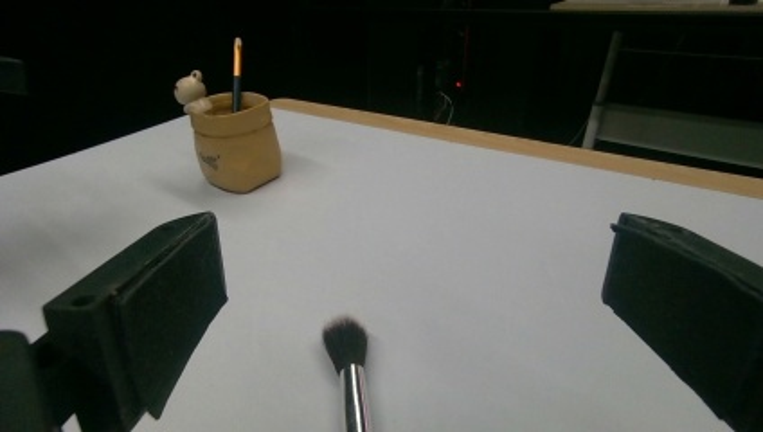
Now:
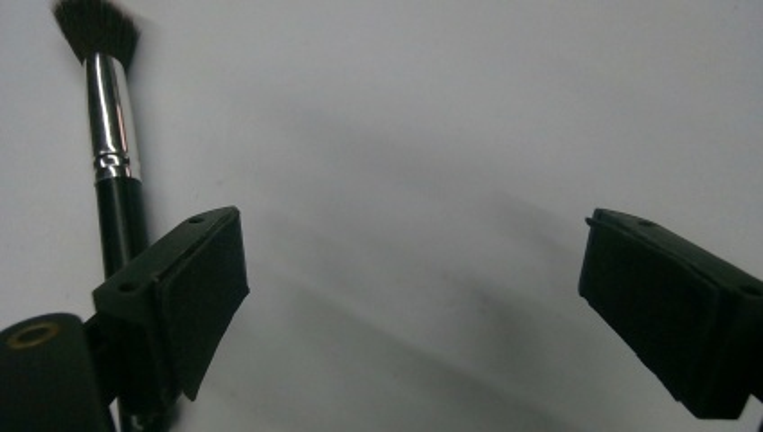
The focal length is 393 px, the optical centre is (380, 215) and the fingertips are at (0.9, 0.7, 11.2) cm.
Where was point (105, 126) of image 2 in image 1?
[357, 424]
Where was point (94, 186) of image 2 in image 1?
out of view
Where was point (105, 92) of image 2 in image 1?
[357, 397]
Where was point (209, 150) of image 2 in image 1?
out of view
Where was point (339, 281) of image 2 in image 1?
out of view
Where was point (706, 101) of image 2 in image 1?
out of view
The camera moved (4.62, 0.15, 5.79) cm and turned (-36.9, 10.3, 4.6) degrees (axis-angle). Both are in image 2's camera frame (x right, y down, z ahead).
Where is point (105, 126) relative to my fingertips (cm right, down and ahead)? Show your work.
In image 1: (357, 424)
Lens distortion: small
With the camera's turn undone = (357, 424) rotated by (36.9, -10.3, -4.6) degrees = (294, 158)
Disparity in x = 294 − 105 = 189 px
Pixels from centre = 294 − 380 = -86 px
Depth = (focal length × move right − pixels from centre × move ahead) / disparity = (393 × 4.62 − (-86) × 5.79) / 189 = (1815.66 − (-497.94)) / 189 = 2313.6 / 189 = 12.2 cm
Right of the camera = (x − centre x) × depth / focal length = (105 − 380) × 12.2 / 393 = -8.5 cm
Down from the camera = (y − centre y) × depth / focal length = (126 − 215) × 12.2 / 393 = -2.8 cm
From the fingertips = (right, down, depth) − fingertips = (-8.5, -2.8, 12.2) − (0.9, 0.7, 11.2) = (-9.4, -3.5, 1.0) cm
Between the fingers? no
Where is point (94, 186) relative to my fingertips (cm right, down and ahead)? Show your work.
In image 1: out of view, so can't triangulate
Depth ≈ 11.7 cm
Right of the camera = (x − centre x) × depth / focal length = (94 − 380) × 11.7 / 393 = -8.5 cm
Down from the camera = (y − centre y) × depth / focal length = (186 − 215) × 11.7 / 393 = -0.9 cm
From the fingertips = (right, down, depth) − fingertips = (-8.5, -0.9, 11.7) − (0.9, 0.7, 11.2) = (-9.4, -1.6, 0.5) cm
Between the fingers? no
